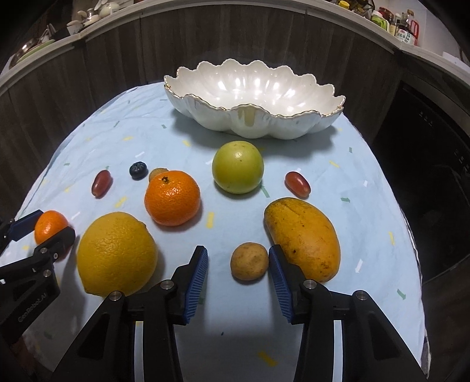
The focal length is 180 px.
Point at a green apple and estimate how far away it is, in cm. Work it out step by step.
Location: (237, 163)
Endpoints: (237, 140), (237, 193)
Size in pixels = 193 - 140 = 53 px
Physical size ≈ 4.7 cm
Distance from the camera = focal length · physical size / size in pixels = 180 · 4.7 / 53 = 16.0 cm
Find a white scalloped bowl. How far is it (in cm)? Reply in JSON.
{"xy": [253, 100], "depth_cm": 31.4}
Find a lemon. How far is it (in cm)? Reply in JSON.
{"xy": [116, 254], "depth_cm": 8.1}
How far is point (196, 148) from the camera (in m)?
0.214
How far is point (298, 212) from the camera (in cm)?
12.6
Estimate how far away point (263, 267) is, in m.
0.112
